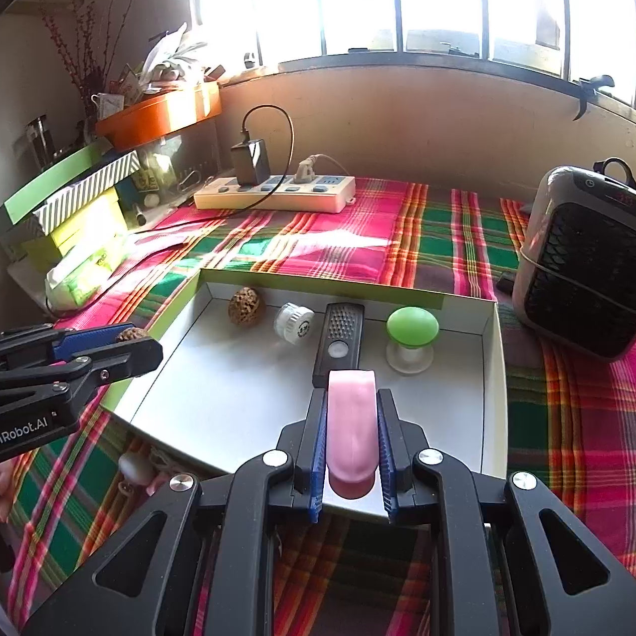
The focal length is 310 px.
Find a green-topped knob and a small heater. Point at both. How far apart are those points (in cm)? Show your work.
Green-topped knob: pixel (413, 327), depth ≈ 18.7 cm
Small heater: pixel (599, 254), depth ≈ 14.3 cm
Gap in the image plane ≈ 12.7 cm
Depth gap = 18.7 - 14.3 = 4.4 cm
Distance = √(gap in the image plane² + depth gap²) = √(12.7² + 4.4²) = 13.4 cm
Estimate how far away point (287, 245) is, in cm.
32.0
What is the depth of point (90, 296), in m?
0.290
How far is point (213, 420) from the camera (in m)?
0.181
